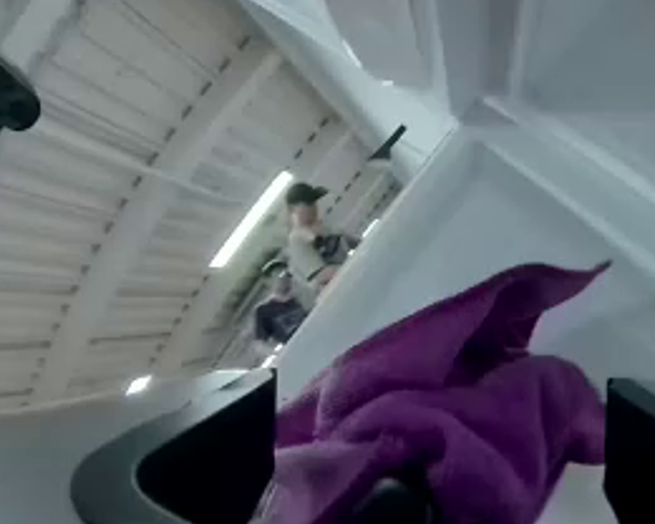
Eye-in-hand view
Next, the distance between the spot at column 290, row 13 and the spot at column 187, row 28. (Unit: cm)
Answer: 244.0 cm.
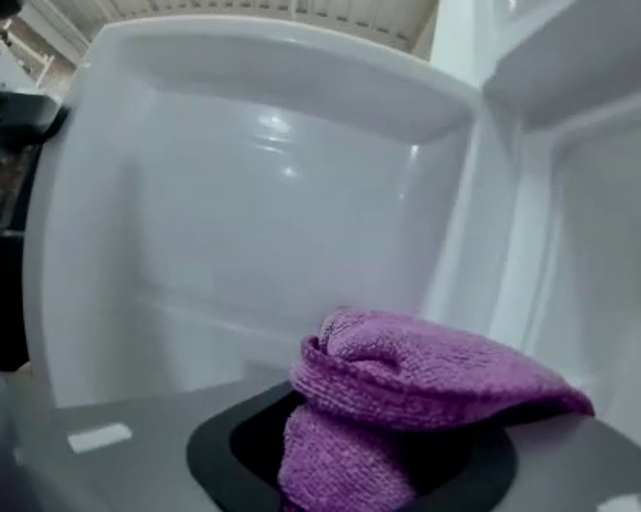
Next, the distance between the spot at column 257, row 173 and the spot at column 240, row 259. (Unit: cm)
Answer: 5.5 cm.
